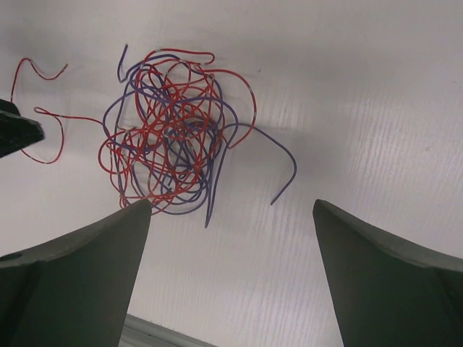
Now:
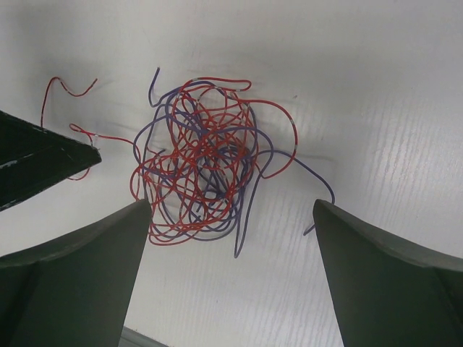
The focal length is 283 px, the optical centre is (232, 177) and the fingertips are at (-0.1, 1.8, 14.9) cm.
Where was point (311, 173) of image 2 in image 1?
[275, 143]
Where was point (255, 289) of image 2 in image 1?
[226, 260]
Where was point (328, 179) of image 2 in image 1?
[291, 149]
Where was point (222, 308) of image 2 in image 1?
[197, 280]
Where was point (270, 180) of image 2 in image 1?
[235, 150]
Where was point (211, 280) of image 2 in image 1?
[184, 253]
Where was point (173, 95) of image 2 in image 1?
[140, 67]
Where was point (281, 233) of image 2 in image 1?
[249, 203]
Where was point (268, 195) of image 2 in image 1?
[234, 165]
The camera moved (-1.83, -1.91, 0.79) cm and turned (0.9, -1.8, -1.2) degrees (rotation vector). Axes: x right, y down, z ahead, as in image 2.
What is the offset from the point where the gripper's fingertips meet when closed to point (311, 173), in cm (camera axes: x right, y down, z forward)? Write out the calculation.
In image 1: (275, 143)
Lens distortion: small
Corrected for the turn = (275, 143) rotated by (-0.9, 1.8, 1.2) degrees = (285, 148)
Parallax in x = 285 - 311 = -26 px
Pixels from centre = 285 - 232 = 53 px
Depth = (focal length * move right - pixels from centre * move ahead) / parallax = (283 * (-1.83) - 53 * 0.79) / (-26) = (-517.89 - 41.87) / (-26) = -559.76 / (-26) = 21.5 cm
Right of the camera = (x - centre x) * depth / focal length = (311 - 232) * 21.5 / 283 = 6.0 cm
Down from the camera = (y - centre y) * depth / focal length = (173 - 177) * 21.5 / 283 = -0.3 cm
Offset = (right, down, depth) - fingertips = (6.0, -0.3, 21.5) - (-0.1, 1.8, 14.9) = (6.1, -2.1, 6.6) cm
Would the fingertips close on that exact spot? no
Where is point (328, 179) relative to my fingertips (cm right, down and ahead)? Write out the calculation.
In image 1: (291, 149)
Lens distortion: small
Corrected for the turn = (291, 149) rotated by (-0.9, 1.8, 1.2) degrees = (301, 155)
Parallax in x = 301 - 328 = -27 px
Pixels from centre = 301 - 232 = 69 px
Depth = (focal length * move right - pixels from centre * move ahead) / parallax = (283 * (-1.83) - 69 * 0.79) / (-27) = (-517.89 - 54.51) / (-27) = -572.4 / (-27) = 21.2 cm
Right of the camera = (x - centre x) * depth / focal length = (328 - 232) * 21.2 / 283 = 7.2 cm
Down from the camera = (y - centre y) * depth / focal length = (179 - 177) * 21.2 / 283 = 0.1 cm
Offset = (right, down, depth) - fingertips = (7.2, 0.1, 21.2) - (-0.1, 1.8, 14.9) = (7.3, -1.7, 6.3) cm
Would the fingertips close on that exact spot? no
